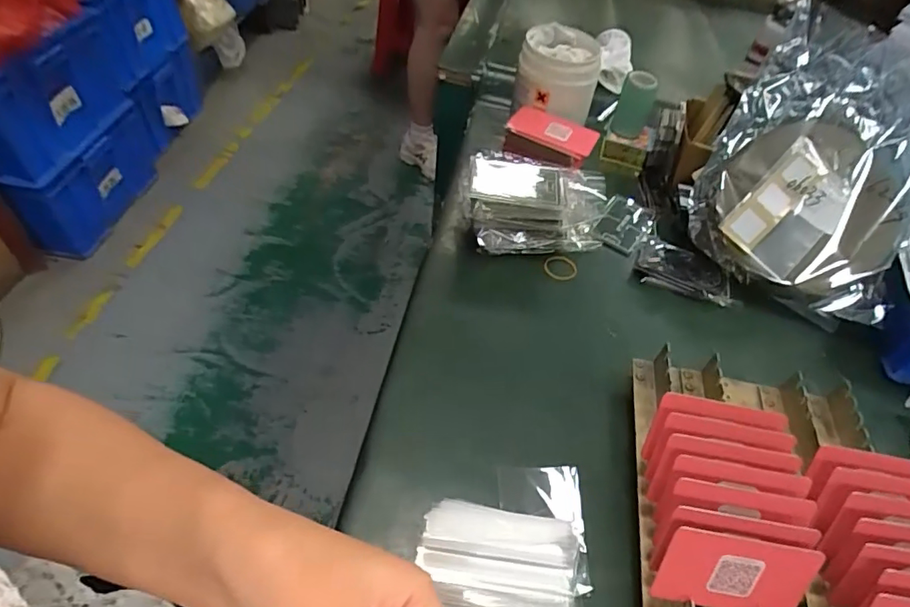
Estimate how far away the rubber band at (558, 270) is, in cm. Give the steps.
Opposite edges: (542, 268), (577, 268)
Real size: about 3.5 cm
Size in pixels = 577 - 542 = 35 px
Focal length: about 520 px
Depth = focal length * real size / size in pixels = 520 * 3.5 / 35 = 52.0 cm
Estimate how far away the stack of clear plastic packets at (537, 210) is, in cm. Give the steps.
Opposite edges: (467, 200), (608, 200)
Real size: about 14.1 cm
Size in pixels = 608 - 467 = 141 px
Depth = focal length * real size / size in pixels = 520 * 14.1 / 141 = 52.0 cm
